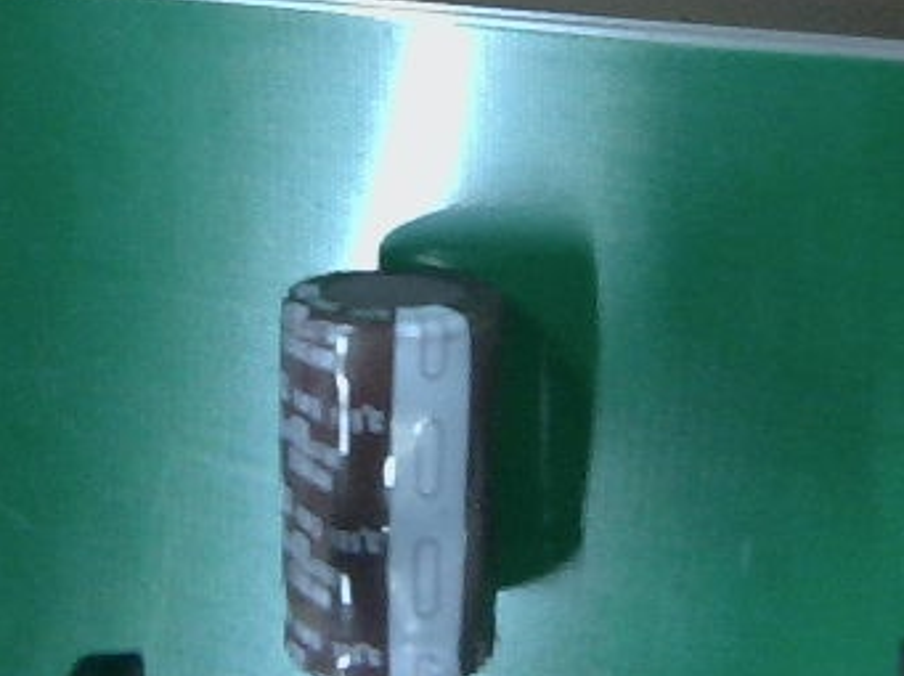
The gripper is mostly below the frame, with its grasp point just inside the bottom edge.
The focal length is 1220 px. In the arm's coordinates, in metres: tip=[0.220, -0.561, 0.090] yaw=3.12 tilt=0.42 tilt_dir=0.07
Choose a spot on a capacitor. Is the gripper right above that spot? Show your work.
Capacitor: at (383, 351)
Where the gripper would land: (560, 608)
Gap right in the image: about -0.015 m
Gap up in the image: about 0.043 m
Image right, in the arm's axes = (cos(yaw), sin(yaw)) = (cos(3.12), sin(3.12)) = (-1.000, 0.022)
Image up, in the arm's axes = (-sin(yaw), cos(yaw)) = (-0.022, -1.000)
Move = gap right * image right + gap up * image up = -0.015 * (-1.000, 0.022) + 0.043 * (-0.022, -1.000) = (0.014, -0.043) m
Target = tip + move = (0.220, -0.561) + (0.014, -0.043) = (0.234, -0.604) m
Length of the move = sqrt(0.014^2 + (-0.043)^2) = 0.045 m
Lined up (within 0.02 m)? 0.045 >= 0.02, so no
